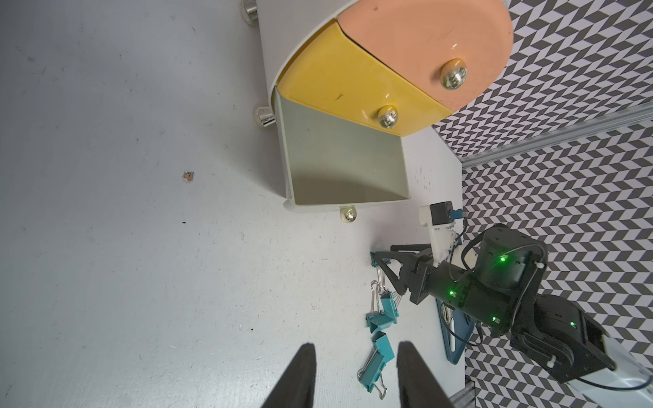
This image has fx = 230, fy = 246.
Seen from the gripper's frame, the fingertips reach the yellow drawer at [336, 80] by moving 7 millimetres to the left, 100 millimetres up and 166 millimetres forward.
